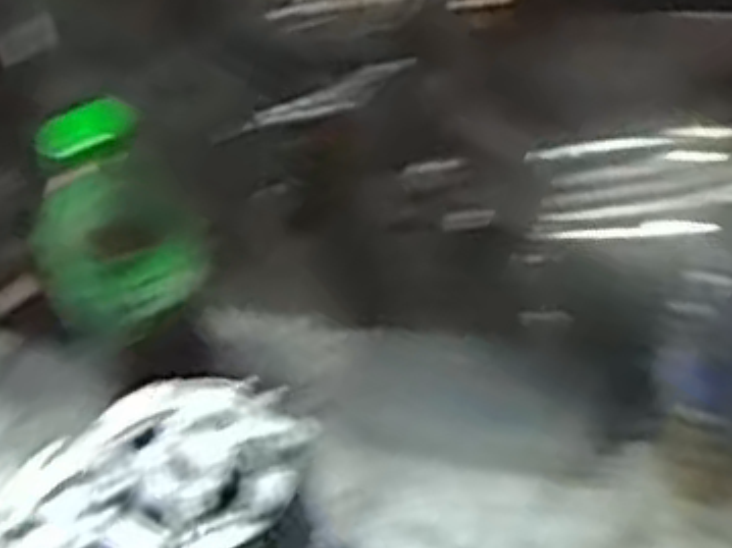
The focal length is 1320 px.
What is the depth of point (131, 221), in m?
0.676
